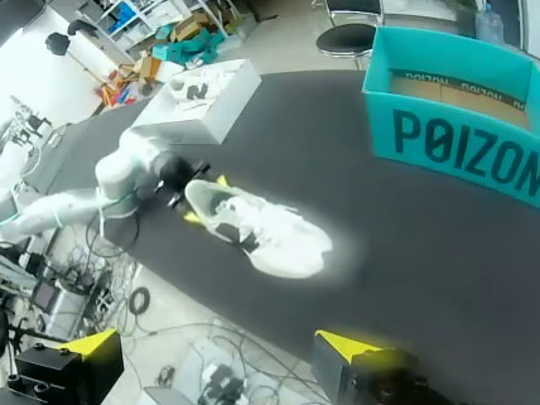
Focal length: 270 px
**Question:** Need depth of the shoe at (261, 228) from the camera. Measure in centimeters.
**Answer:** approx. 41.1cm

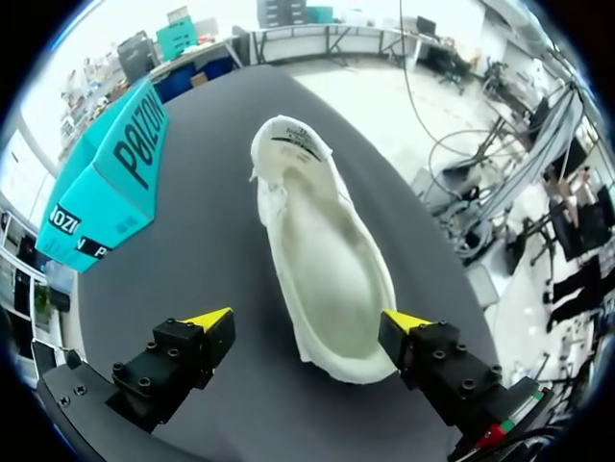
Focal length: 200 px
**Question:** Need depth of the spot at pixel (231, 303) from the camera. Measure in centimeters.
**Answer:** approx. 21.6cm

